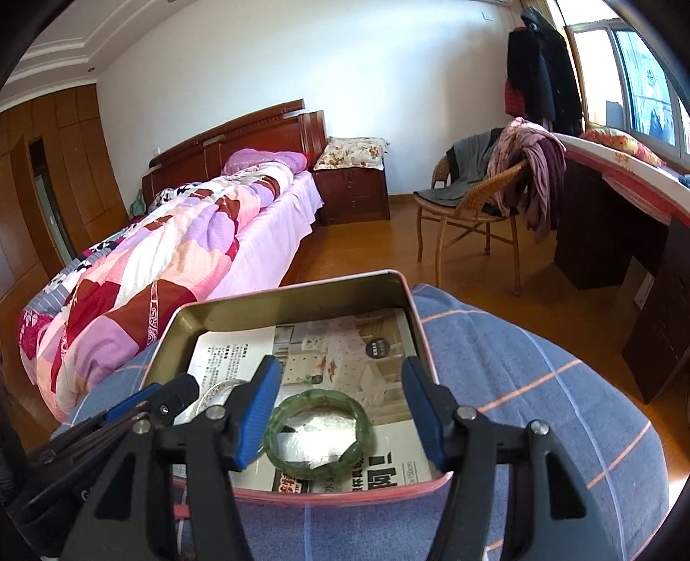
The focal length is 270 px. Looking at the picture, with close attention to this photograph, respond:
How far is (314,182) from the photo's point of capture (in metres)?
1.860

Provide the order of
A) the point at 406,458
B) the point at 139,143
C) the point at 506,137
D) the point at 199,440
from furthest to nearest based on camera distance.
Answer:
the point at 139,143 > the point at 506,137 > the point at 406,458 > the point at 199,440

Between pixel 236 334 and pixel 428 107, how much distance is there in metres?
2.294

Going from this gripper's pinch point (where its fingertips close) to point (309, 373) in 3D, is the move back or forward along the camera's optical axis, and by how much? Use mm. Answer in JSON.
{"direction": "forward", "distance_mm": 64}

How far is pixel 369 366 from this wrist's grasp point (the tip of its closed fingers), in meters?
0.063

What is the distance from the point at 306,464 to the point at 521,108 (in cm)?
225.8

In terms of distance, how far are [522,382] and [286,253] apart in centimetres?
121.8

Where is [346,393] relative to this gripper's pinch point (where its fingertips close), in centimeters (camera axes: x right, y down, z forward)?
(0.5, 3.1, 4.5)

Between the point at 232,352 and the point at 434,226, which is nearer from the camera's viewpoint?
the point at 232,352

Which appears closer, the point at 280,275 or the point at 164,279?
the point at 164,279

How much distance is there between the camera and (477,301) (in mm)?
1082

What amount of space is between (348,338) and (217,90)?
2.678 meters

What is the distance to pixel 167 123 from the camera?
6.207 feet

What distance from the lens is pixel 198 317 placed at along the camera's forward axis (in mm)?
222

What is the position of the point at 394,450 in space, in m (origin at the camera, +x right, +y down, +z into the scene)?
(0.034, 0.092, 0.134)

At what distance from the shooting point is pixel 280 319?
0.230 metres

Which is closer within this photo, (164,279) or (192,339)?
(192,339)

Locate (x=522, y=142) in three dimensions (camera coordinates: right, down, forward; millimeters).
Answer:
(621, -512, 612)

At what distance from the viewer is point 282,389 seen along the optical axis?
184mm

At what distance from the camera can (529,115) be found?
1166 millimetres

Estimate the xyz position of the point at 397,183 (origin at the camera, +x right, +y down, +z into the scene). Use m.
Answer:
(0.526, -0.969, 2.123)

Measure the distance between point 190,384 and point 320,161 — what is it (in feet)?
6.445

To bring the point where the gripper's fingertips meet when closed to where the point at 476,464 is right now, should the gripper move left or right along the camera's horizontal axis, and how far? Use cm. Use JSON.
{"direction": "right", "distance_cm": 3.5}

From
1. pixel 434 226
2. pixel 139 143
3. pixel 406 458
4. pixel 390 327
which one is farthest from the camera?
pixel 139 143

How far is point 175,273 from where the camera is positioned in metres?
0.573

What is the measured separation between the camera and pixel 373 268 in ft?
4.812

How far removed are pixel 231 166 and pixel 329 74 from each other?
3.670 ft
